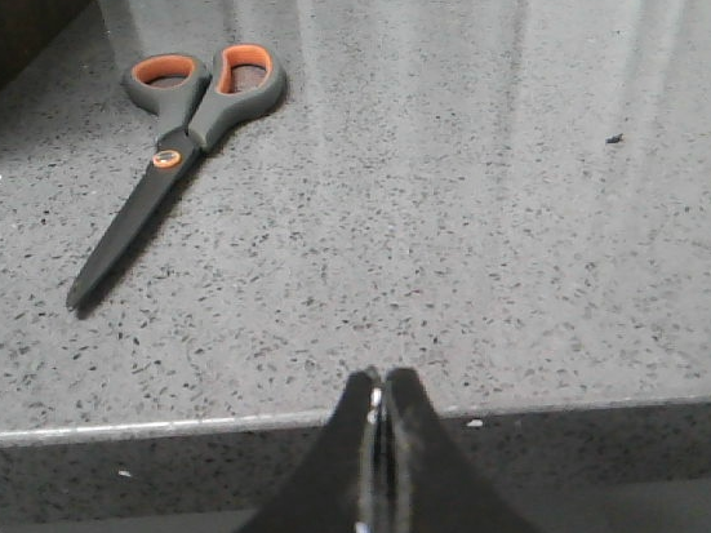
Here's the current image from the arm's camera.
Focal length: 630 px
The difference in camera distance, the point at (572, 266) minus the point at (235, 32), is -186 millimetres.
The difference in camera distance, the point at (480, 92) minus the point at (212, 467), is 142 millimetres.
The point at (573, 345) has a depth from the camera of 179 millimetres.
